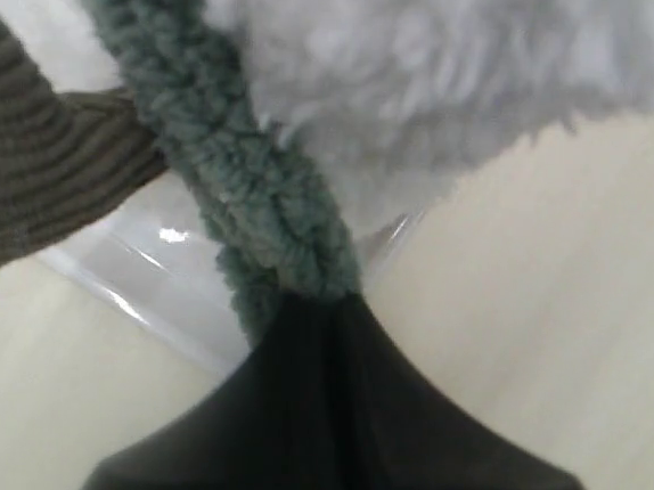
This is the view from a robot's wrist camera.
A straight line from the surface at [422, 246] to the surface at [573, 455] would be 10.8 cm long.
The surface at [329, 315] lies at roughly 10.7 cm from the camera.
A straight line from the surface at [560, 153] to the surface at [329, 315] would be 15.5 cm long.
